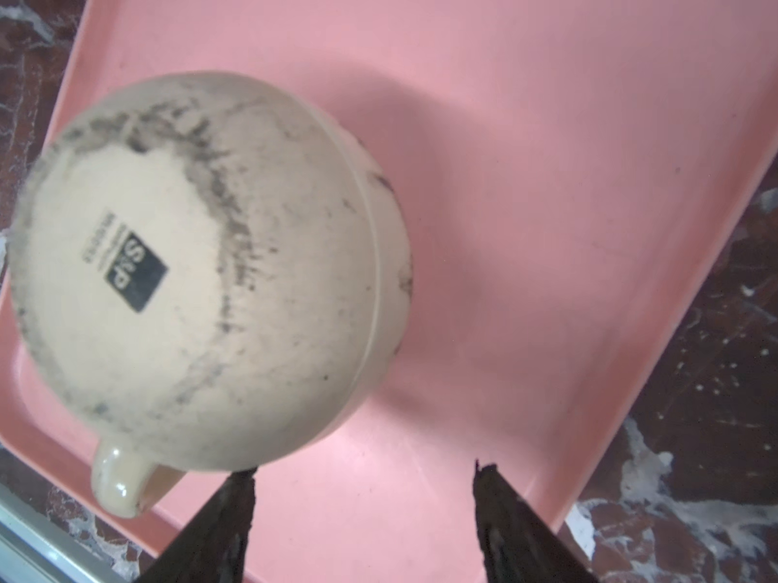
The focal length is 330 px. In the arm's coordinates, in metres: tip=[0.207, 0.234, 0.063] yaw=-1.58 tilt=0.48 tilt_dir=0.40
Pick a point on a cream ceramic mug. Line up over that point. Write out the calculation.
Cream ceramic mug: at (212, 256)
Where the gripper would land: (380, 413)
Offset right in the image ~ -0.019 m
Offset up in the image ~ 0.058 m
Image right, in the arm's axes = (cos(yaw), sin(yaw)) = (cos(-1.58), sin(-1.58)) = (-0.009, -1.000)
Image up, in the arm's axes = (-sin(yaw), cos(yaw)) = (1.000, -0.009)
Move = offset right * image right + offset up * image up = -0.019 * (-0.009, -1.000) + 0.058 * (1.000, -0.009) = (0.058, 0.018) m
Target = tip + move = (0.207, 0.234) + (0.058, 0.018) = (0.265, 0.252) m
Length of the move = sqrt(0.058**2 + 0.018**2) = 0.061 m
Lined up before moving (within 0.02 m)? 0.061 >= 0.02, so no
